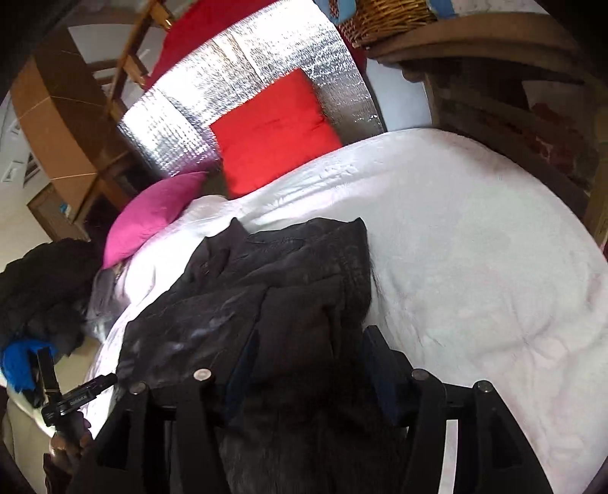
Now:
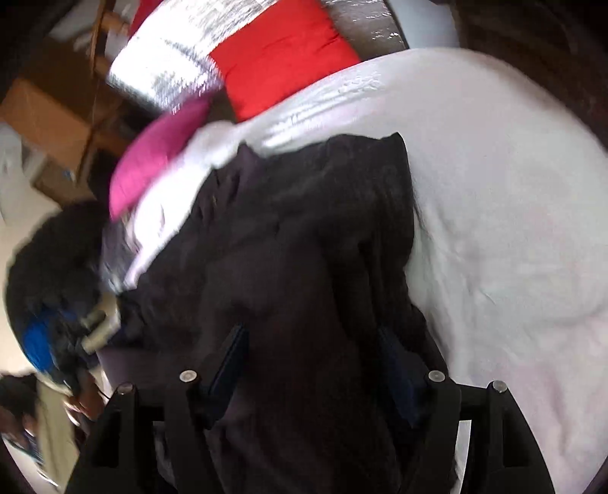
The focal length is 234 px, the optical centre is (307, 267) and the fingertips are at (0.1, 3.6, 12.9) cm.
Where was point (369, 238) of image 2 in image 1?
[335, 303]
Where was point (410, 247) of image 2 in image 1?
[368, 307]
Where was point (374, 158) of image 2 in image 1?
[340, 239]
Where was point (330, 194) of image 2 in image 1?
[304, 265]
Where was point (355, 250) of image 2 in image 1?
[323, 312]
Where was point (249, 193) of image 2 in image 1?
[238, 264]
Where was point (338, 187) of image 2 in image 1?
[310, 260]
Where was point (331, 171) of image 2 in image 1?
[307, 249]
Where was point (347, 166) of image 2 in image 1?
[319, 245]
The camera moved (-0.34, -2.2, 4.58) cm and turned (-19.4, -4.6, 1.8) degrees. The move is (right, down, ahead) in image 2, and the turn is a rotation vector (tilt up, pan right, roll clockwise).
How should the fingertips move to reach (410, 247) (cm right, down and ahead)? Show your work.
In image 1: (368, 307)
Lens distortion: too large to triangulate
Estimated depth ≈ 16.3 cm
Right of the camera ≈ 7.7 cm
Down from the camera ≈ -1.5 cm
From the fingertips = (right, down, depth) - fingertips = (7.7, -1.5, 16.3) - (0.1, 3.6, 12.9) = (7.6, -5.1, 3.4) cm
Would the fingertips close on that exact spot? no
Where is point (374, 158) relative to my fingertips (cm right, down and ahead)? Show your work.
In image 1: (340, 239)
Lens distortion: too large to triangulate
Estimated depth ≈ 18.2 cm
Right of the camera ≈ 5.8 cm
Down from the camera ≈ -9.5 cm
From the fingertips = (right, down, depth) - fingertips = (5.8, -9.5, 18.2) - (0.1, 3.6, 12.9) = (5.7, -13.1, 5.3) cm
Would the fingertips close on that exact spot? no
